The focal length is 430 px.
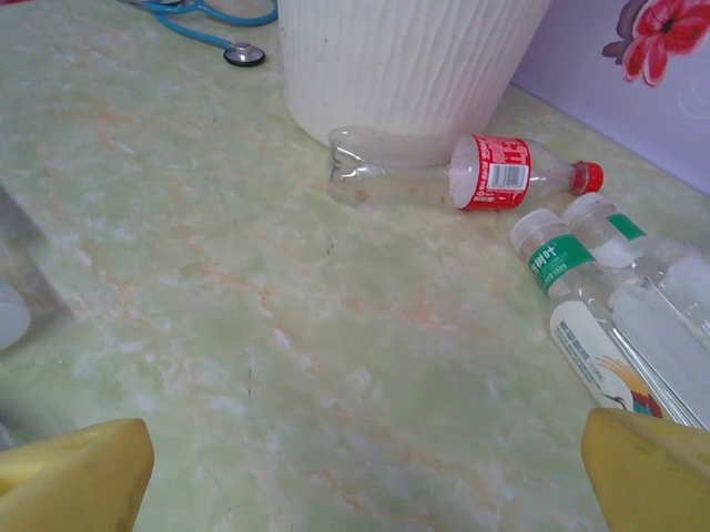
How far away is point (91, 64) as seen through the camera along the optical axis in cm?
44.3

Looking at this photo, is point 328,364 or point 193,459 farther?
point 328,364

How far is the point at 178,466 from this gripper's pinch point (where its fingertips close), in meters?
0.186

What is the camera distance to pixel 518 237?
33.7 cm

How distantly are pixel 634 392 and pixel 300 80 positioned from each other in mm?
353

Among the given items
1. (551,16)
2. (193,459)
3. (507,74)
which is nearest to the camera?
(193,459)

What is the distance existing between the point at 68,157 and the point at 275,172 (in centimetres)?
17.2

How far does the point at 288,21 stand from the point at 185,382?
29.9 centimetres

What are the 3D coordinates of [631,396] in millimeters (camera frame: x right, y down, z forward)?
(160, 76, 250)

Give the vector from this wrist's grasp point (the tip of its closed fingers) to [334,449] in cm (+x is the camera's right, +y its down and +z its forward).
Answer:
(-1.5, 7.0, 15.7)

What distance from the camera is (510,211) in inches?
15.45

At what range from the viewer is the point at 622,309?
0.306 meters

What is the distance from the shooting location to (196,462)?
0.235m

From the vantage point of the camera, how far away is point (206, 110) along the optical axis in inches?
16.66

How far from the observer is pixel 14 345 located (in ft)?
0.847

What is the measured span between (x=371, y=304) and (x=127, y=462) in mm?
235

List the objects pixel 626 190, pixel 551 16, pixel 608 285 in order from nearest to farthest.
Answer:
pixel 608 285, pixel 626 190, pixel 551 16

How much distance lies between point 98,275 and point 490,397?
279 millimetres

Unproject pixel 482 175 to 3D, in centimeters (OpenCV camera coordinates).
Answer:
(9.9, -7.3, 34.4)

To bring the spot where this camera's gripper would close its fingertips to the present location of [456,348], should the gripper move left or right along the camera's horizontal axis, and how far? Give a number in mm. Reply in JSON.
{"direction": "right", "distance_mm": 67}

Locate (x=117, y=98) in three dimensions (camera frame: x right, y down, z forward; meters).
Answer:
(-0.235, -0.164, 0.416)

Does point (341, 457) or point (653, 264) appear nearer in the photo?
point (341, 457)

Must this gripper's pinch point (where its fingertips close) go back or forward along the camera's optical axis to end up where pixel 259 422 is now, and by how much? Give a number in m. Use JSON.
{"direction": "forward", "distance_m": 0.159}

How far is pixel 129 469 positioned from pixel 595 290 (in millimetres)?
293

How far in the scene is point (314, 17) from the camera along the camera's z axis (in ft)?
1.093

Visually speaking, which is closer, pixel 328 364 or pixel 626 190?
pixel 328 364

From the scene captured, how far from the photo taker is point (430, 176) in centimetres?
37.1
